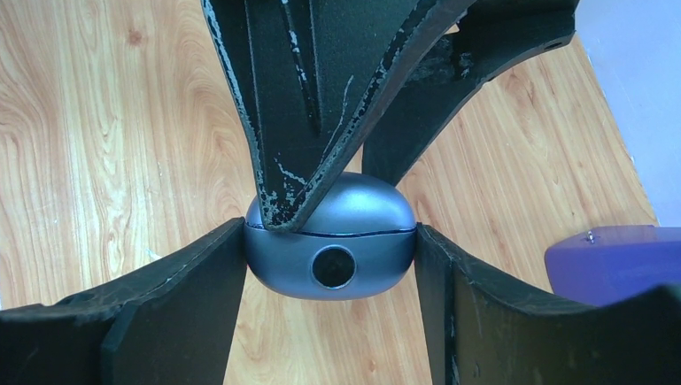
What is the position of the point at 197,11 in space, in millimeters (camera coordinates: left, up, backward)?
(144, 183, -379)

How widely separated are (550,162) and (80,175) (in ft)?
1.65

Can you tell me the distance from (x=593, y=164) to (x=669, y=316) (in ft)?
1.81

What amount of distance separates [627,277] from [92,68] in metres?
0.53

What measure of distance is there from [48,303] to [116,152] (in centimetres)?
12.5

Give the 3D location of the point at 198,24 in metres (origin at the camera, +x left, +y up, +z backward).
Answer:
(0.142, 0.168, -0.376)

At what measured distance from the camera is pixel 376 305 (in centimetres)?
35.8

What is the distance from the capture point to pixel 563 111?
1.639 feet

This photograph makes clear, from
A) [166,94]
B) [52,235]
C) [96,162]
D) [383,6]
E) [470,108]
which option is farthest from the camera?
[470,108]

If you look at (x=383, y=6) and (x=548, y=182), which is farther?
(x=548, y=182)

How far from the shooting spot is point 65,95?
0.32 m

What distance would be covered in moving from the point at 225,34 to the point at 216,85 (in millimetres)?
282

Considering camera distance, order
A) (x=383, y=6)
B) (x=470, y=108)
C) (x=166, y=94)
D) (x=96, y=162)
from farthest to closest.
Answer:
1. (x=470, y=108)
2. (x=166, y=94)
3. (x=96, y=162)
4. (x=383, y=6)

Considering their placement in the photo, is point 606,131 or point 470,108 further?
point 606,131

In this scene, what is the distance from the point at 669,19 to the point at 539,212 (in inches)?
11.36

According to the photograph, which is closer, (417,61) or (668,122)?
(417,61)

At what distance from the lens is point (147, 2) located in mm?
366

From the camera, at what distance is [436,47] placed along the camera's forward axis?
179 mm

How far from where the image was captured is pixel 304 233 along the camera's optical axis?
0.13 metres

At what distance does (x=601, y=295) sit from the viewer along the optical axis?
37.6 cm

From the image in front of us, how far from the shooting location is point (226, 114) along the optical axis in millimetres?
361

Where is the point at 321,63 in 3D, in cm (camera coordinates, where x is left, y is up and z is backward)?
(0.5, 3.5, -10.3)

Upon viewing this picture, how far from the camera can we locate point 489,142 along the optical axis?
0.45 metres
